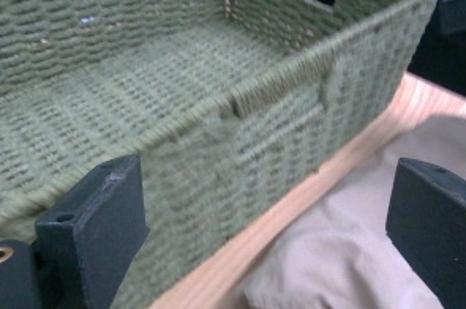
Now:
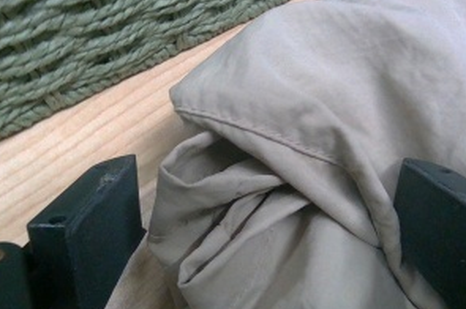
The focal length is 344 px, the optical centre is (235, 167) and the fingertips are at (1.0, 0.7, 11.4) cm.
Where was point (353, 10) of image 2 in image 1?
[332, 235]
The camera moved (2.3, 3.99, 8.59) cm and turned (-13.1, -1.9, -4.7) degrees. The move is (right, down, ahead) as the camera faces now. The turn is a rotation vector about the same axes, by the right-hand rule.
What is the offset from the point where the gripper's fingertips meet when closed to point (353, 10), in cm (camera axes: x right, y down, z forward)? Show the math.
Same point in image 1: (332, 235)
Lens distortion: small
With the camera's turn undone = (332, 235) rotated by (13.1, 1.9, 4.7) degrees = (340, 164)
Parallax in y = 164 − 10 = 154 px
Pixels from centre = 164 − 167 = -3 px
Depth = (focal length × move down − pixels from centre × move ahead) ÷ parallax = (344 × 3.99 − (-3) × 8.59) ÷ 154 = (1372.56 − (-25.77)) ÷ 154 = 1398.33 ÷ 154 = 9.1 cm
Right of the camera = (x − centre x) × depth ÷ focal length = (353 − 235) × 9.1 ÷ 344 = 3.1 cm
Down from the camera = (y − centre y) × depth ÷ focal length = (10 − 167) × 9.1 ÷ 344 = -4.2 cm
From the fingertips = (right, down, depth) − fingertips = (3.1, -4.2, 9.1) − (1.0, 0.7, 11.4) = (2.1, -4.9, -2.3) cm
Is that point where the fingertips would close? no
